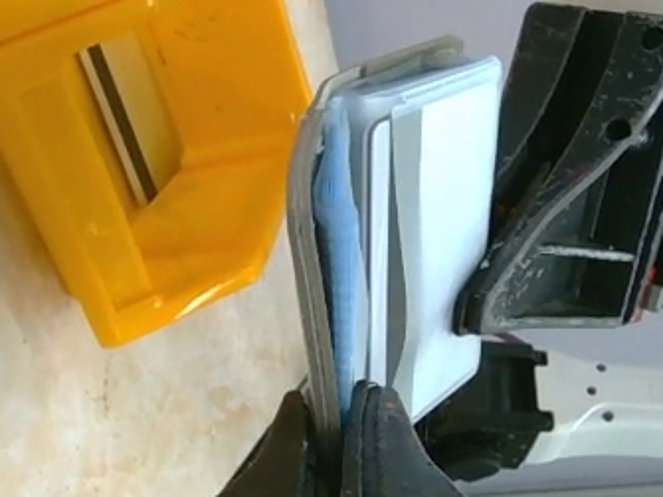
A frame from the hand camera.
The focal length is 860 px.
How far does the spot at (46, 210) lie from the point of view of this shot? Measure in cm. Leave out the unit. 31.1
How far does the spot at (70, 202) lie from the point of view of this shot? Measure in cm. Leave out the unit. 31.2
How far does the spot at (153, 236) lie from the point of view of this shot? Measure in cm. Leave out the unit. 39.1
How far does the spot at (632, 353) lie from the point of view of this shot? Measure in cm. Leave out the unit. 85.8
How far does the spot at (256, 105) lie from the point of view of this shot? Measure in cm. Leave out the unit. 45.4
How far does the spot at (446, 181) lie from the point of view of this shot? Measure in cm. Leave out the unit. 21.5
